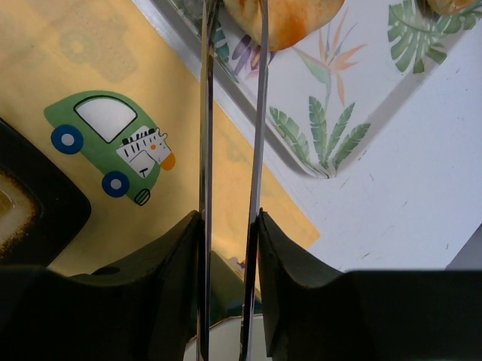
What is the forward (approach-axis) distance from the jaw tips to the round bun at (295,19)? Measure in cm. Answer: Something like 12.7 cm.
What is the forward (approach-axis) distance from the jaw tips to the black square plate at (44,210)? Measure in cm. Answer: Something like 1.8 cm.
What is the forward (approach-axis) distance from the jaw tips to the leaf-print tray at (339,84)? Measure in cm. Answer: Something like 15.9 cm.
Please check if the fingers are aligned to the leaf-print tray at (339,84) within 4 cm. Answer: No
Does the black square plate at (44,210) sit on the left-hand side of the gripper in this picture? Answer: Yes
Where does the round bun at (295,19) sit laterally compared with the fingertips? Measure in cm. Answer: It comes to 4.2 cm right.
